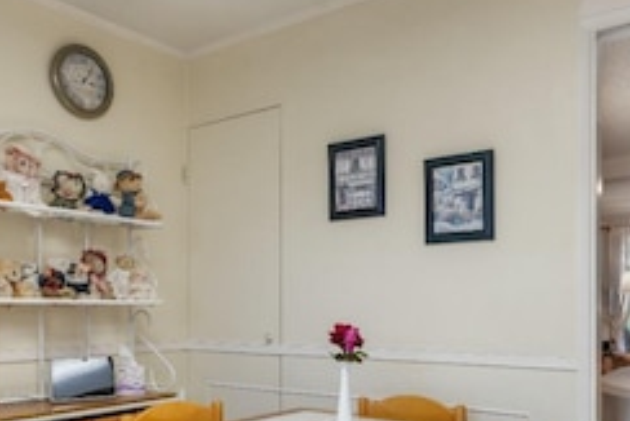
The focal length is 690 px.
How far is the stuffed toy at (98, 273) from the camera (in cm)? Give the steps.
Edges: (92, 247), (99, 298)
Physical span ≈ 22.1 cm
Span in the image = sqrt((99 - 92)^2 + (298 - 247)^2) = 51 px
Distance from the camera = focal length * physical span / span in the image = 690 * 22.1 / 51 = 299.0 cm
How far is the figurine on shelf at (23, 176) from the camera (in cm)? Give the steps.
Edges: (23, 144), (23, 203)
Physical span ≈ 22.9 cm
Span in the image = 203 - 144 = 59 px
Distance from the camera = focal length * physical span / span in the image = 690 * 22.9 / 59 = 267.8 cm
